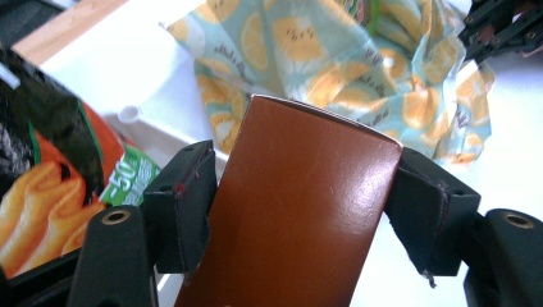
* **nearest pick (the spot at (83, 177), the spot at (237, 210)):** spot at (237, 210)
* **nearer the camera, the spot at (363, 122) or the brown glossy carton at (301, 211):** brown glossy carton at (301, 211)
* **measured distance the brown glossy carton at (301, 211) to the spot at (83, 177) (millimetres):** 111
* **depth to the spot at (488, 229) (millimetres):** 63
